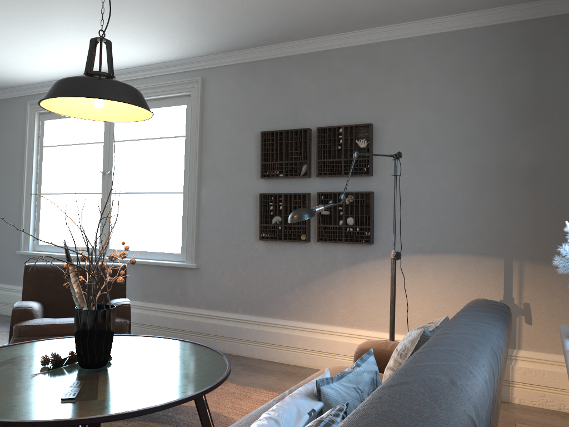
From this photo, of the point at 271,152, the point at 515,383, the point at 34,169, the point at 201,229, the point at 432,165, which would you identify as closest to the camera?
the point at 515,383

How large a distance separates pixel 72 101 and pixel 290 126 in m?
2.17

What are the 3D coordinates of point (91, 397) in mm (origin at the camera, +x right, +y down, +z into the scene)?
(-724, 705, 1853)

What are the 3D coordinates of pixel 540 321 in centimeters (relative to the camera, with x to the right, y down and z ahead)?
(173, 75, 334)

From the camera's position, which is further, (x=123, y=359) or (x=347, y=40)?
(x=347, y=40)

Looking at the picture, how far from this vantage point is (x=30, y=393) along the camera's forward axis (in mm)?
1882

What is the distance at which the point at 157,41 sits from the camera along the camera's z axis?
432cm

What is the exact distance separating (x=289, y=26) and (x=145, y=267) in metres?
2.71

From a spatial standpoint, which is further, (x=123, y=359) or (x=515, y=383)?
(x=515, y=383)

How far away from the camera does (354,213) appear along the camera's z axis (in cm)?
390

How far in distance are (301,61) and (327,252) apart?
65.4 inches

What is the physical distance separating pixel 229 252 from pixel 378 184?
1.51m

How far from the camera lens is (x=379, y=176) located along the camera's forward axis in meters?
3.90

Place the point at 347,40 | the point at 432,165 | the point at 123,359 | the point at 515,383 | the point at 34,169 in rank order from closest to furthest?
the point at 123,359 < the point at 515,383 < the point at 432,165 < the point at 347,40 < the point at 34,169

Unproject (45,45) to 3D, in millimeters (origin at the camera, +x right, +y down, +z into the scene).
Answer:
(-2185, -1501, 4500)

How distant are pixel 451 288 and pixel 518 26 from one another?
1921mm

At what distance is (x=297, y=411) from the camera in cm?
126

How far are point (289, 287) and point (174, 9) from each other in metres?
2.39

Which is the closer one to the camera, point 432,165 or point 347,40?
point 432,165

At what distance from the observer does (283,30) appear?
157 inches

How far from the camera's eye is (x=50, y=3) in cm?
362

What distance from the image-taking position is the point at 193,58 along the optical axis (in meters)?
4.70

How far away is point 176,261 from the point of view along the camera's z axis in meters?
4.87
